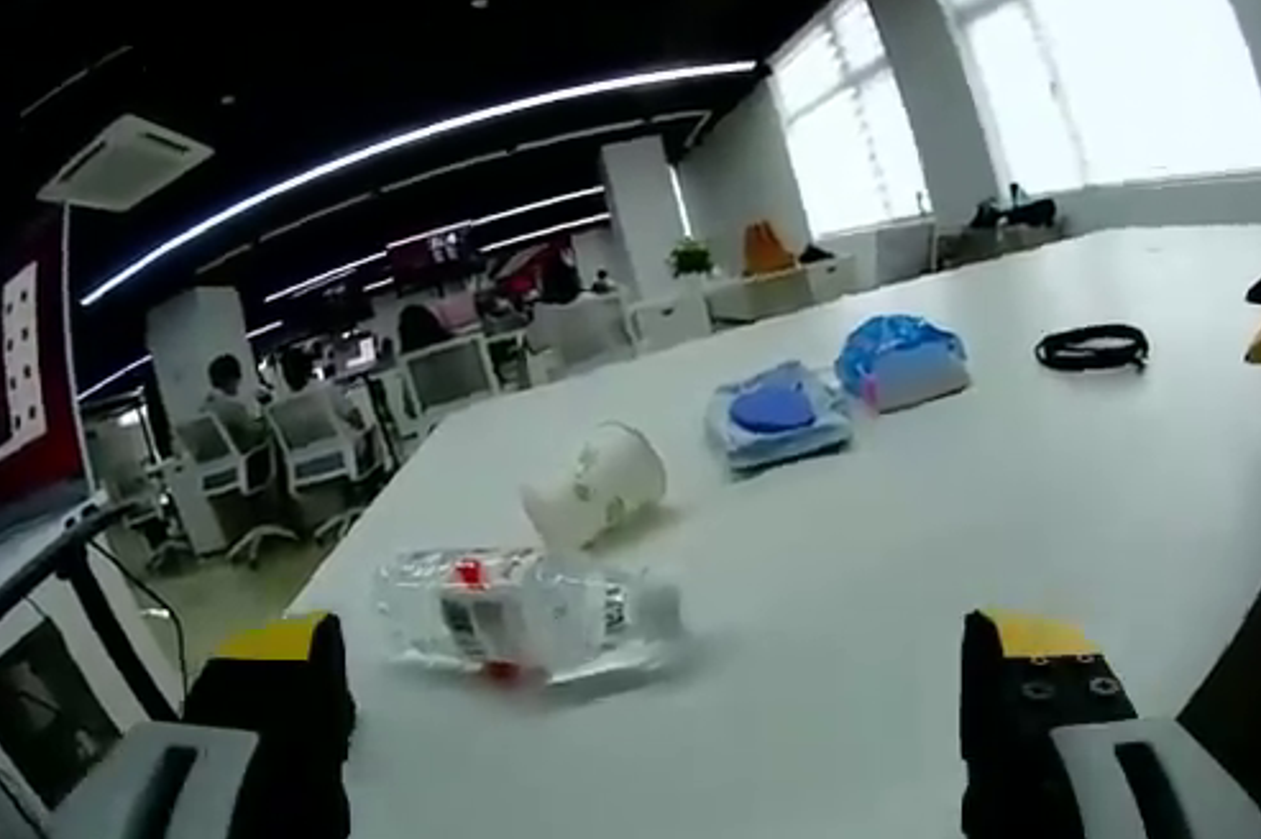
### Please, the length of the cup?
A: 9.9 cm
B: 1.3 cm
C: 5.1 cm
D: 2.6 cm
A: 9.9 cm

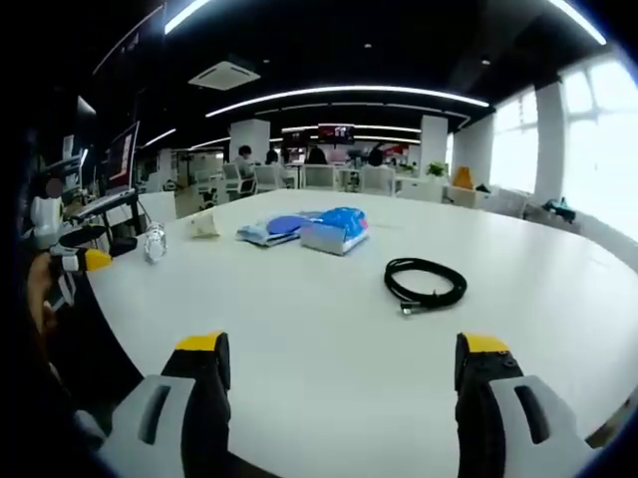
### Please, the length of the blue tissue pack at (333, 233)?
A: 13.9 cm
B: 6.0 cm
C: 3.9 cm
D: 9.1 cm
A: 13.9 cm

